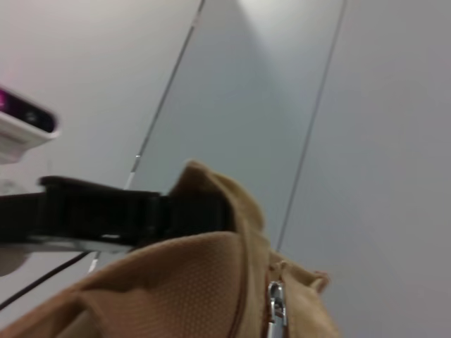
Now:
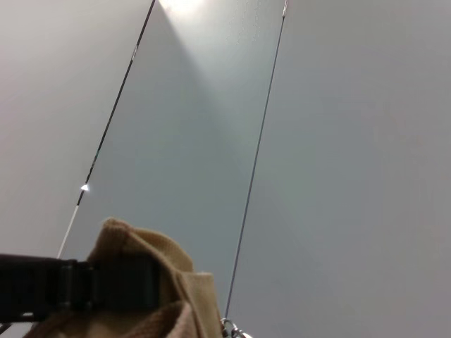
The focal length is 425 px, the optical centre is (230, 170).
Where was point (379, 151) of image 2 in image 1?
[442, 125]
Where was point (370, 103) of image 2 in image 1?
[436, 75]
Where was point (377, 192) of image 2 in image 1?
[436, 166]
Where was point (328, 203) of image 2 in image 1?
[383, 174]
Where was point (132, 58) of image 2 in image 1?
[193, 24]
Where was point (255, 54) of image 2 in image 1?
[317, 21]
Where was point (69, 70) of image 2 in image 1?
[133, 34]
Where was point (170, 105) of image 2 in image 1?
[228, 71]
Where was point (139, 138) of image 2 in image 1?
[196, 103]
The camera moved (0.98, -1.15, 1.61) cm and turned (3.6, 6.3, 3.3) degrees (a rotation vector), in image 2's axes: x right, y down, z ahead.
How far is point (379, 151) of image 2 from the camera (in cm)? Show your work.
In image 1: (442, 125)
Lens distortion: small
Corrected for the turn = (442, 125) rotated by (-3.6, -6.3, -3.3) degrees = (384, 143)
Disparity in y = 143 - 151 = -8 px, too small to triangulate
Depth ≈ 55.8 cm
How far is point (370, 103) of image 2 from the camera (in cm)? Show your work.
In image 1: (436, 75)
Lens distortion: small
Corrected for the turn = (436, 75) rotated by (-3.6, -6.3, -3.3) degrees = (374, 97)
Disparity in y = 97 - 103 = -6 px, too small to triangulate
Depth ≈ 59.8 cm
